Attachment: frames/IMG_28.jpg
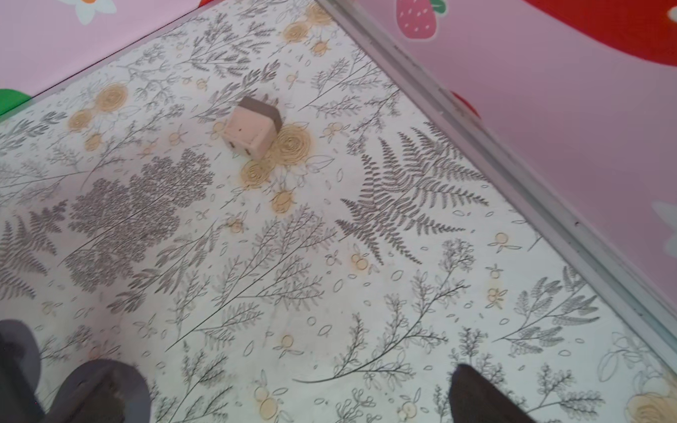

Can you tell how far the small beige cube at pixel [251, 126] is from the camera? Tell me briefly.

29.0 centimetres or so.

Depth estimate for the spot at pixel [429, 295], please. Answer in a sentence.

It's about 26.3 centimetres away.

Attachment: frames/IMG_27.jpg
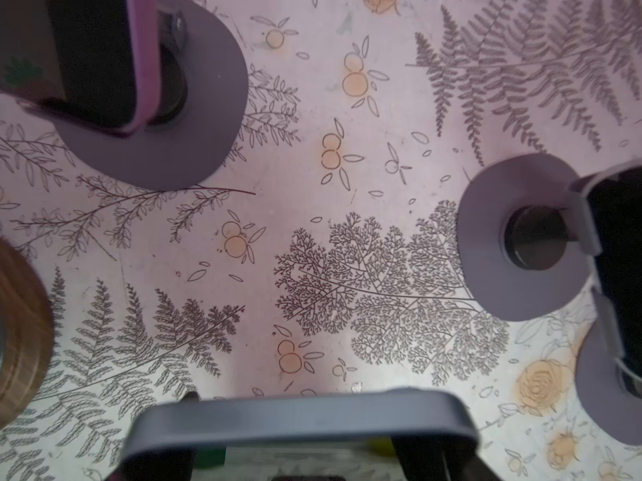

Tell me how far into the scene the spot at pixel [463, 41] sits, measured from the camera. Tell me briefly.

14.9 centimetres from the camera.

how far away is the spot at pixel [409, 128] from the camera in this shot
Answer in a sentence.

The spot at pixel [409, 128] sits about 14.4 centimetres away.

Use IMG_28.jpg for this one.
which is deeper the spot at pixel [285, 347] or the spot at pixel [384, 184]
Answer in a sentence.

That's the spot at pixel [384, 184].

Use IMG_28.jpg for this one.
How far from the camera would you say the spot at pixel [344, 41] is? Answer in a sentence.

I'd estimate 36.2 centimetres.

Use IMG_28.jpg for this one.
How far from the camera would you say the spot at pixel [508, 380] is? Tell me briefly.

About 24.4 centimetres from the camera.

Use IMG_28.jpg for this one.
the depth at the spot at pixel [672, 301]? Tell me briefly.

Approximately 29.7 centimetres.

